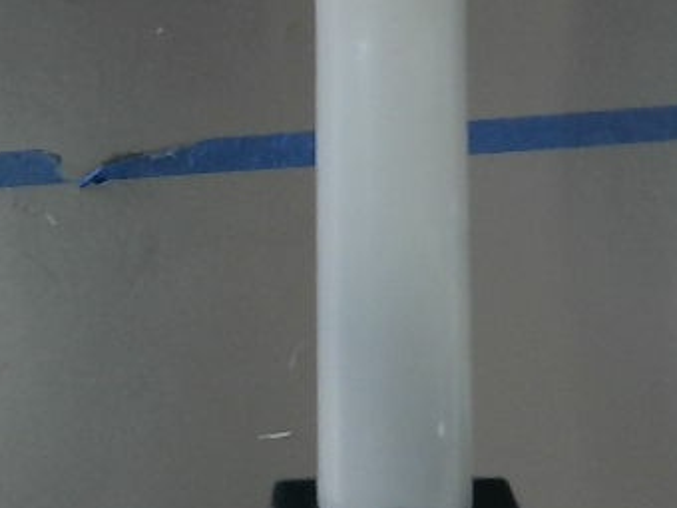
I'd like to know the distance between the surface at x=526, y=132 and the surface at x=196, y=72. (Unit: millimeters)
92 millimeters
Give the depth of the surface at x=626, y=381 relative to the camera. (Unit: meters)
0.284 meters
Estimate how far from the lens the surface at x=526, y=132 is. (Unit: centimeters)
25.3 centimeters
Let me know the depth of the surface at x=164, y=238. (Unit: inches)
10.2 inches
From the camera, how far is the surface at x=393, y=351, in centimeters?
14.1 centimeters
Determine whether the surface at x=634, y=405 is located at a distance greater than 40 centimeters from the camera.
No
